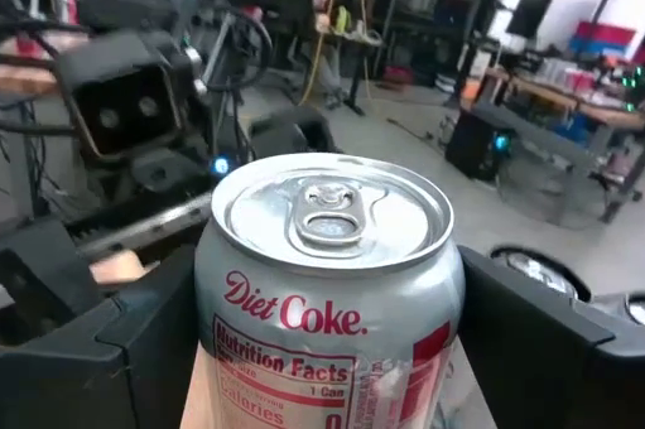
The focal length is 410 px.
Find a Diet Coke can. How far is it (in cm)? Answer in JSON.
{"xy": [331, 273], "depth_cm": 7.3}
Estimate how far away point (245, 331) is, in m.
0.077
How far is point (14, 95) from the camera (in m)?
1.212
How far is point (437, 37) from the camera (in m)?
4.999
